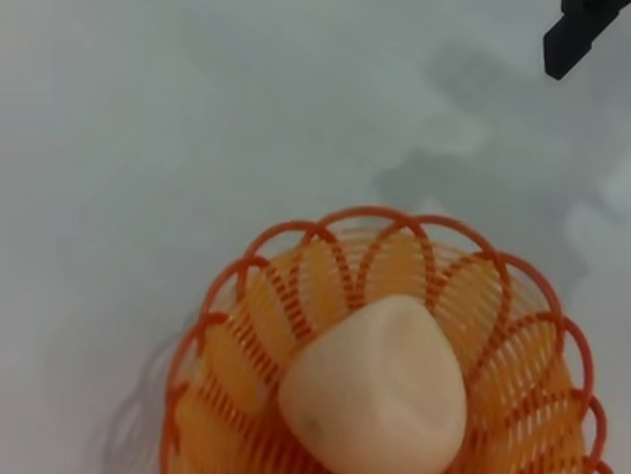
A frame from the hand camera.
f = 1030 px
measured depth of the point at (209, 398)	31.5 centimetres.
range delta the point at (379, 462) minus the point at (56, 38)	-17.7 centimetres.
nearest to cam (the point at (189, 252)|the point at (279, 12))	The point at (189, 252).
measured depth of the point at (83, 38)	48.5 centimetres.
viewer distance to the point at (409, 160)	48.2 centimetres.
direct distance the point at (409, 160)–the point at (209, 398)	20.2 centimetres.
